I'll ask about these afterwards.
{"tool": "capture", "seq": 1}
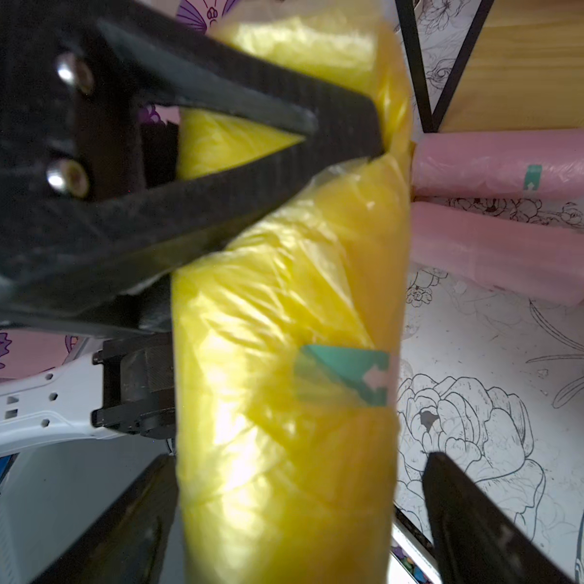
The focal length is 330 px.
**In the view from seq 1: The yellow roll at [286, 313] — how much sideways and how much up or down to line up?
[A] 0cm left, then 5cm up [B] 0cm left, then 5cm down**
A

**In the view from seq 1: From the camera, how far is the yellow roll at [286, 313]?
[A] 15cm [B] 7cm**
B

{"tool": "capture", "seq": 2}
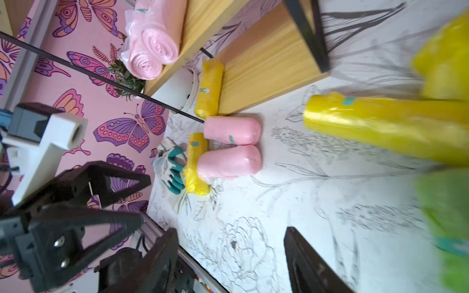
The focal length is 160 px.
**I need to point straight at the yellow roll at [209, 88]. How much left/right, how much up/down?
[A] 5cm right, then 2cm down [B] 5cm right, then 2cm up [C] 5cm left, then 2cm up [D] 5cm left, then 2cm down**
C

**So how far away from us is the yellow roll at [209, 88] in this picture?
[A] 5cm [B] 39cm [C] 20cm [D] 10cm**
B

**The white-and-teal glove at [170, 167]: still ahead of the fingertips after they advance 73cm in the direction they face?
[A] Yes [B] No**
B

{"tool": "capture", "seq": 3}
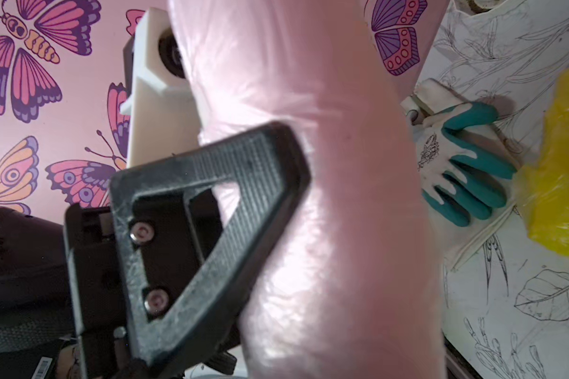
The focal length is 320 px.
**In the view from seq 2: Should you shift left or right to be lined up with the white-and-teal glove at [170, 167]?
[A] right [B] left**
B

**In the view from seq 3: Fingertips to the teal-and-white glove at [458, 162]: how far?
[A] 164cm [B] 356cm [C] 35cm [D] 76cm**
C

